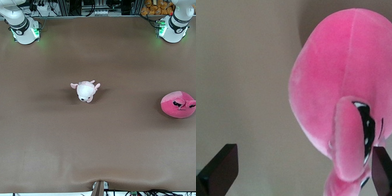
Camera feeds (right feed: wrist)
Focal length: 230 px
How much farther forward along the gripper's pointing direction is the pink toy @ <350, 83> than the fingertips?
Roughly 0.036 metres.
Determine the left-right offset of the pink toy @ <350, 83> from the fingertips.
Right 0.037 metres.
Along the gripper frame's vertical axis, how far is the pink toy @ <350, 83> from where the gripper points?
Up 0.051 metres.
